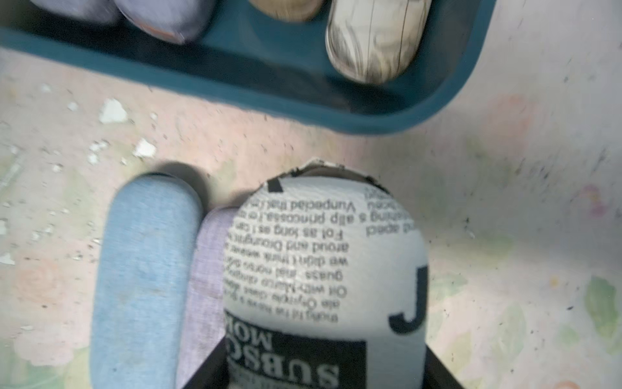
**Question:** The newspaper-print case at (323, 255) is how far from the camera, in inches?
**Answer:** About 2 inches.

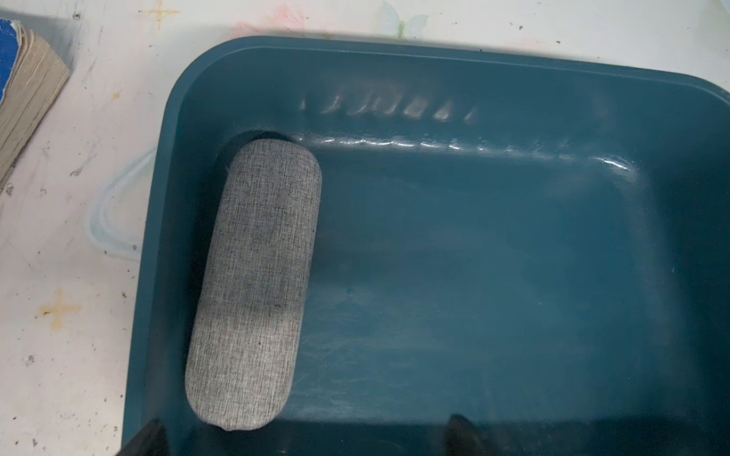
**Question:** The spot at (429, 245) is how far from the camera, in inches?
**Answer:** About 10 inches.

